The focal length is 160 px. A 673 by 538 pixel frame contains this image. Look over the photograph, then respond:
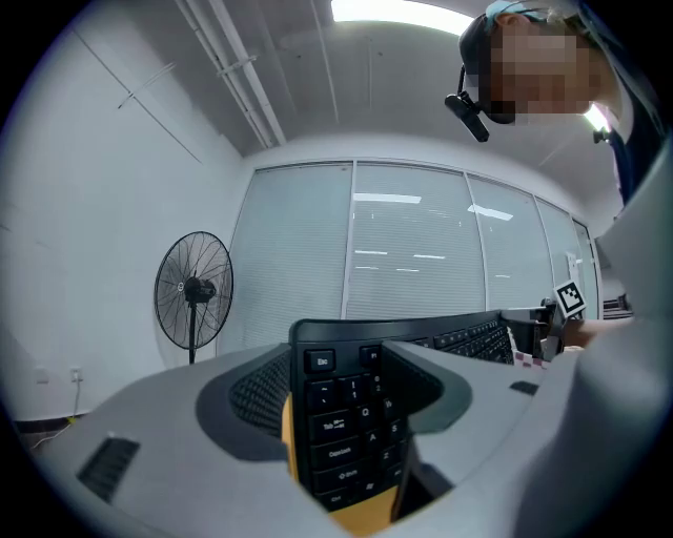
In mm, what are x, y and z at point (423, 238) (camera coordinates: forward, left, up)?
(1029, -600, 238)

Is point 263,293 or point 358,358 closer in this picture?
point 358,358

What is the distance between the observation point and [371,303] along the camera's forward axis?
1001 mm

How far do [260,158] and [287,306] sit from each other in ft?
4.634

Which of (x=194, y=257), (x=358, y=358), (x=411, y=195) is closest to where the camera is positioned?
(x=358, y=358)

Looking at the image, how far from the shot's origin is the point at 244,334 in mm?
1031

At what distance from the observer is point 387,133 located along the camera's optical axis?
1.191m

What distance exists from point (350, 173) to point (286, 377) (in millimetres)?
1392

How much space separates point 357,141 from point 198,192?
1.361 m

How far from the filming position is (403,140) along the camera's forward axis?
1166 mm

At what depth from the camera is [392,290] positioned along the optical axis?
39.32 inches

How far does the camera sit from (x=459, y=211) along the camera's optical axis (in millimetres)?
1025

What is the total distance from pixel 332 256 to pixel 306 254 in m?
0.187

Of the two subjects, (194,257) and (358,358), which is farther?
(194,257)

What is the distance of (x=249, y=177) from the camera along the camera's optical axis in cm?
121.6

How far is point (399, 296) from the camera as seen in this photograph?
0.985 meters

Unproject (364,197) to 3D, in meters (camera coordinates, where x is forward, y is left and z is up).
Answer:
(1.124, -0.198, 0.565)

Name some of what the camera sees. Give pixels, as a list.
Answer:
- keyboard [347,419]
